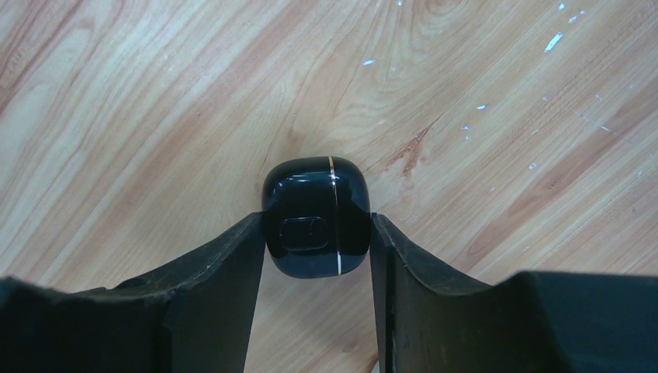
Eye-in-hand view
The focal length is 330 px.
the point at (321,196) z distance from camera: 13.2 cm
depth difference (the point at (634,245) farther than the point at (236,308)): 7.0 cm
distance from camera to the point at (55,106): 13.3 cm
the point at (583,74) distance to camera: 14.4 cm
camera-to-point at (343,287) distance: 17.1 cm
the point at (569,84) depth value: 14.5 cm
